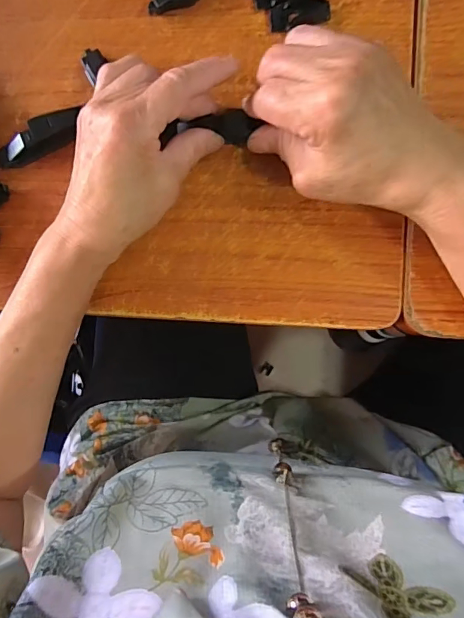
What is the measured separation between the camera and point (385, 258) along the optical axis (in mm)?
335

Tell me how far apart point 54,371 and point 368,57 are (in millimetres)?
274

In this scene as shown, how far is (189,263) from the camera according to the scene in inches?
13.09

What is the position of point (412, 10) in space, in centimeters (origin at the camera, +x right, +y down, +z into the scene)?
(12.3, -20.9, 34.0)

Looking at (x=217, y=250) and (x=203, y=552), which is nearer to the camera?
(x=203, y=552)

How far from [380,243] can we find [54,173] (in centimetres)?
24.6

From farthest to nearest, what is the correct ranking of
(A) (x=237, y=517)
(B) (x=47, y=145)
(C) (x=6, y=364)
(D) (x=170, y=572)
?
(B) (x=47, y=145), (C) (x=6, y=364), (A) (x=237, y=517), (D) (x=170, y=572)

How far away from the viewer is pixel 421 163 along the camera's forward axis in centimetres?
26.3

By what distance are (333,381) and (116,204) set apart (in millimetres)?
723

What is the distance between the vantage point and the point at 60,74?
33.4 cm

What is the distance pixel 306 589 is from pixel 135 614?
76mm

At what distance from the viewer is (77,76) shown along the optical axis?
1.097 feet

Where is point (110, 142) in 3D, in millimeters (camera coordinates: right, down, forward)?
(-72, -98, 258)

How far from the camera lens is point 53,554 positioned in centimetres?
21.4

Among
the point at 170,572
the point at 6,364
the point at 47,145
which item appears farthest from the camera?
the point at 47,145

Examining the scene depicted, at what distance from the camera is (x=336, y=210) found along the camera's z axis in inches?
13.16

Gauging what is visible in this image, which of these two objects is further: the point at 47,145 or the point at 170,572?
the point at 47,145

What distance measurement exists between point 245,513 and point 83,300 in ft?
0.559

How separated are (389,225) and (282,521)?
0.686ft

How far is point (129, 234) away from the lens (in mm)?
293

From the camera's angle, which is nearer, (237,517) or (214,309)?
(237,517)

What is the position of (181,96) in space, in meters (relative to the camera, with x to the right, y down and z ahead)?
(-0.032, -0.127, 0.268)

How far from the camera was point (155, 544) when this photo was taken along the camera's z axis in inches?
9.08
